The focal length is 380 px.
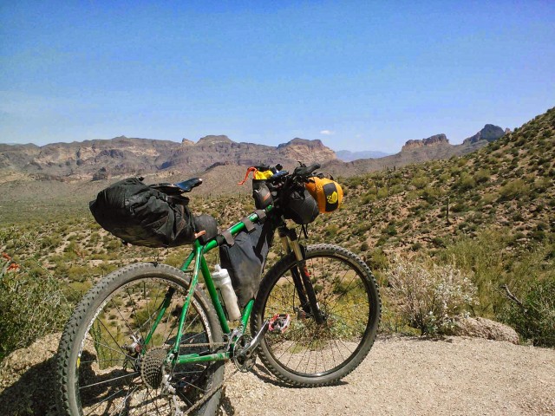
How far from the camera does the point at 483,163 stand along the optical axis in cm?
2812

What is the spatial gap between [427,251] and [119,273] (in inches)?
639

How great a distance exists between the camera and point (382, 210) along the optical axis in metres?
25.4

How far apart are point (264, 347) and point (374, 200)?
86.3ft

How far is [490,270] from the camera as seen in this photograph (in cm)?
759

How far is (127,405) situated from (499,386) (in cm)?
290

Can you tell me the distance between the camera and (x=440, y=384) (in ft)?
10.5

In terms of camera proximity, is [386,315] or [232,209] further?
[232,209]

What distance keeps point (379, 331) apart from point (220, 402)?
2455 millimetres

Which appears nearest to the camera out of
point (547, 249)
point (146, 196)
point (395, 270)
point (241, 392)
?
point (146, 196)

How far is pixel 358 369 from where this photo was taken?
11.6 feet

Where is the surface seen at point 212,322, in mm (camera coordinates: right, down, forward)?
(-465, 817, 2732)

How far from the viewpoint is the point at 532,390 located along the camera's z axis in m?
3.04

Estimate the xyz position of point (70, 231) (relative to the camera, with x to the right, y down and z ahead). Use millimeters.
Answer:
(-20500, 2364, 38094)

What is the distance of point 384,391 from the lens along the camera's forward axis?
3125 millimetres

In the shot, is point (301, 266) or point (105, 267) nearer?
point (301, 266)

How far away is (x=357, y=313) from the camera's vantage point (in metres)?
5.27

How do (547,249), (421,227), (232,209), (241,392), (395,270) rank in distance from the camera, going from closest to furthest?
(241,392) < (395,270) < (547,249) < (421,227) < (232,209)

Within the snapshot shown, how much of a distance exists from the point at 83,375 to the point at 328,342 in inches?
84.7

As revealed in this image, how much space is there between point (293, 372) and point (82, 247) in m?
33.7

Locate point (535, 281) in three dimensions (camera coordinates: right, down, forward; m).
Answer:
(3.89, 1.11, 5.80)

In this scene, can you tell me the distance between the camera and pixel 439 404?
2939 millimetres
